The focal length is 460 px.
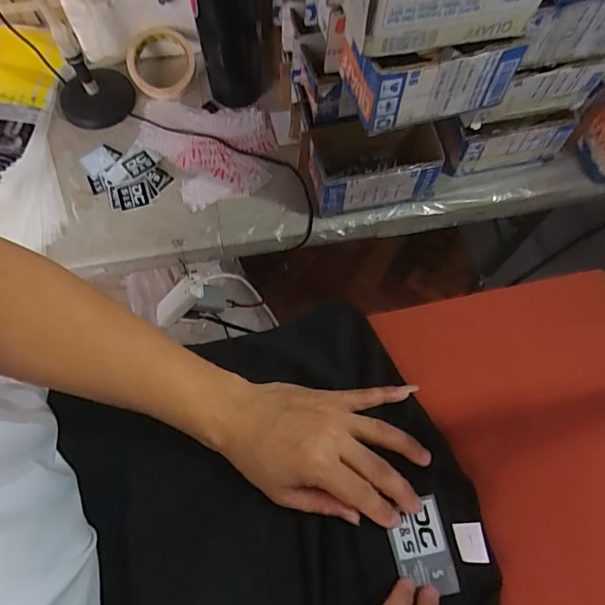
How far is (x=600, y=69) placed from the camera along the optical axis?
1.731ft

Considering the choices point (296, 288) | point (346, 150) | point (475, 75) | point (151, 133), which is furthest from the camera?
point (296, 288)

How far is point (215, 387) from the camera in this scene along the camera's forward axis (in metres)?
0.348

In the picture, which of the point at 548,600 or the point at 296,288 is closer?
the point at 548,600

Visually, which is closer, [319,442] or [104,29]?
[319,442]

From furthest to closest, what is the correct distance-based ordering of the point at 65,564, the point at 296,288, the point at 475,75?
the point at 296,288, the point at 475,75, the point at 65,564

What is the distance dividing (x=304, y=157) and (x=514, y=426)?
1.377 feet

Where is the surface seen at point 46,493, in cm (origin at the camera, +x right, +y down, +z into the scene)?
(-16.6, 12.4, 29.8)

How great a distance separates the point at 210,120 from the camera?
0.682m

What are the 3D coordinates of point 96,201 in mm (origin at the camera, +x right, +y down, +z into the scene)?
(-286, -140, 639)

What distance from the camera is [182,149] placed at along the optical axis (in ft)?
2.177

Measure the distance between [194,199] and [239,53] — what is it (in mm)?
237

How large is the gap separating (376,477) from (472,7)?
1.228 ft

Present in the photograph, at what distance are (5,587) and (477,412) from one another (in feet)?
1.117

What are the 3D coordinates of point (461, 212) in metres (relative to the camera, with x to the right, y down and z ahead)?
(0.223, -0.126, 0.642)

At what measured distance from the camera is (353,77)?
18.15 inches

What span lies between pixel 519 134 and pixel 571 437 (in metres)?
0.386

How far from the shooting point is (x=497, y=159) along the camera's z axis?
0.630 meters

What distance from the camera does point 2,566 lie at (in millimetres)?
230

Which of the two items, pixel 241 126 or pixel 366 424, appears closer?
pixel 366 424

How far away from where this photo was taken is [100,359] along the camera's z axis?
0.316m

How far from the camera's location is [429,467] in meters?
0.365

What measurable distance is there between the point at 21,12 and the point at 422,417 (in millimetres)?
880
